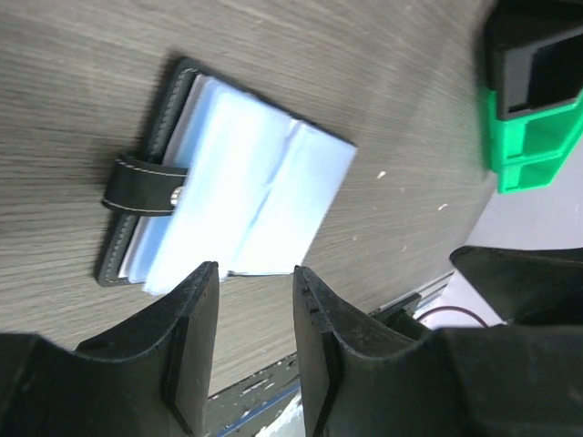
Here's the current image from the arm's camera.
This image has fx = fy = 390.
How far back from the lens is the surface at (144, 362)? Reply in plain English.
Its depth is about 2.1 in.
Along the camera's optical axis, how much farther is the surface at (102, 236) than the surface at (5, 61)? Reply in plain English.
That's about 2.1 in.
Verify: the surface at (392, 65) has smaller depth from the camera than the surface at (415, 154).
Yes
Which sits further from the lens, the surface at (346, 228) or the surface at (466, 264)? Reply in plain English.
The surface at (346, 228), I'd say.
